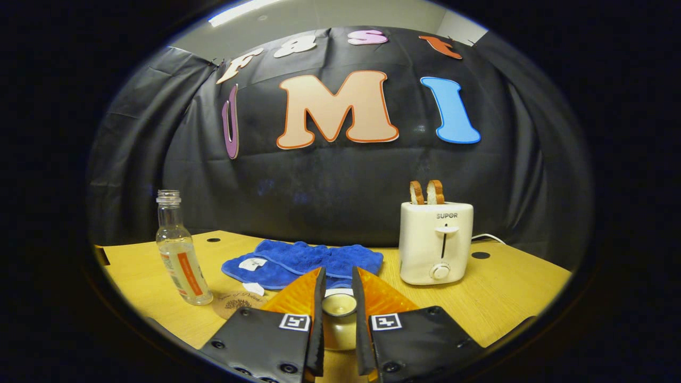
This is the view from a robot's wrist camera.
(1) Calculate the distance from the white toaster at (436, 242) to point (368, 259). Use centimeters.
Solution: 15.7 cm
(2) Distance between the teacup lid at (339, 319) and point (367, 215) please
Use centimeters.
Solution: 43.8 cm
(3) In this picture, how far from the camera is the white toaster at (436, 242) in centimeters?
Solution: 24.4 cm
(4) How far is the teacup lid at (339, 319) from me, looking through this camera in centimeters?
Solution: 8.0 cm
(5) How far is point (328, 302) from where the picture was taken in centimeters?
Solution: 9.6 cm
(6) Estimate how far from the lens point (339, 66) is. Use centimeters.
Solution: 47.5 cm
